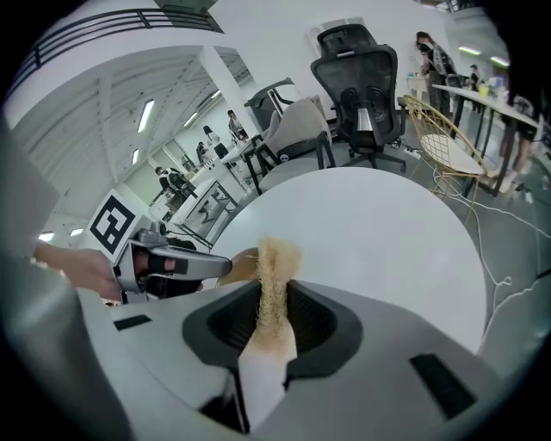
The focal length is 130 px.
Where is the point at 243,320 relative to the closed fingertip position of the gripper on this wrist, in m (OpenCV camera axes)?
(-0.018, 0.024, -0.028)

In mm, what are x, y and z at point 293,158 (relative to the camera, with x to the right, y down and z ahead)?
(251, -884, 1879)

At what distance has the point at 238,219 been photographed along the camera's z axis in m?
0.343

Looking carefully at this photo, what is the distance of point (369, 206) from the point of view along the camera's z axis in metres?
0.190

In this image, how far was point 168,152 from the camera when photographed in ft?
13.551

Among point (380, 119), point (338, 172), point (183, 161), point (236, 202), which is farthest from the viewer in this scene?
point (183, 161)

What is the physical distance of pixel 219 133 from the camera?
422.9 cm

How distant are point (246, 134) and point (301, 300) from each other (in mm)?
2722

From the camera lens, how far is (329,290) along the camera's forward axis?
0.263 feet

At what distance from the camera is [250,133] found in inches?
85.86

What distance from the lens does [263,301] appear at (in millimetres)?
98

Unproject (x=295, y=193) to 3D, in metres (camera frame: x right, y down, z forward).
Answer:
(0.044, -0.054, 0.296)

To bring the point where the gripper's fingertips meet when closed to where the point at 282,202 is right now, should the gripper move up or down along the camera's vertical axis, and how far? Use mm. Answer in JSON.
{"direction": "up", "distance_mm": 85}

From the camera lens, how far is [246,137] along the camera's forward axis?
2.218 meters

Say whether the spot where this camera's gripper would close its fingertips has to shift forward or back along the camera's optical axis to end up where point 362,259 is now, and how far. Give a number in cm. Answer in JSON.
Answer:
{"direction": "forward", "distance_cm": 4.7}

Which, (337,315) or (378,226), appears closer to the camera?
(337,315)

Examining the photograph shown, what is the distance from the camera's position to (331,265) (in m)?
0.170

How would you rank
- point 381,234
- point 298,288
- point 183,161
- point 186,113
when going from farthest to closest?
point 183,161, point 186,113, point 381,234, point 298,288

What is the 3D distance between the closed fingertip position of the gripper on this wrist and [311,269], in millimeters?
98

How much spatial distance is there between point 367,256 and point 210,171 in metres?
4.467

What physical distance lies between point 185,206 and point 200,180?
8.546 feet

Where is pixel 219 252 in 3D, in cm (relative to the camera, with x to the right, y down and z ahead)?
(-13.8, 8.8, 29.5)

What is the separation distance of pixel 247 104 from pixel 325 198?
6.465 ft

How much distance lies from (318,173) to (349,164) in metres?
1.169

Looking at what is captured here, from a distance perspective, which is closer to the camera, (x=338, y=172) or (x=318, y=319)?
(x=318, y=319)

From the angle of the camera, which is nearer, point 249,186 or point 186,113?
point 249,186

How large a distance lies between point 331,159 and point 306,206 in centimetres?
60.7
